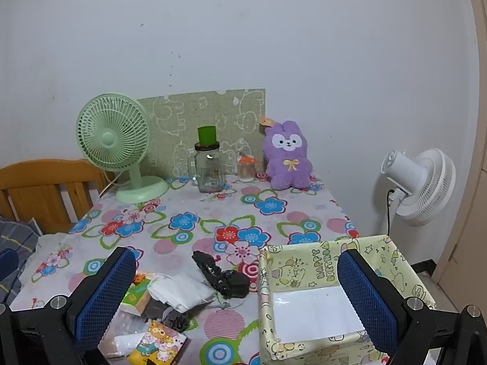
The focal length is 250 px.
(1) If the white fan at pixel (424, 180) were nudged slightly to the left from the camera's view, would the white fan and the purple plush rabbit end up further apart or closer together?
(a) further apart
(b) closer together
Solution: b
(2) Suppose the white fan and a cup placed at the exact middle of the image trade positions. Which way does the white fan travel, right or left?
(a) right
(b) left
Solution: b
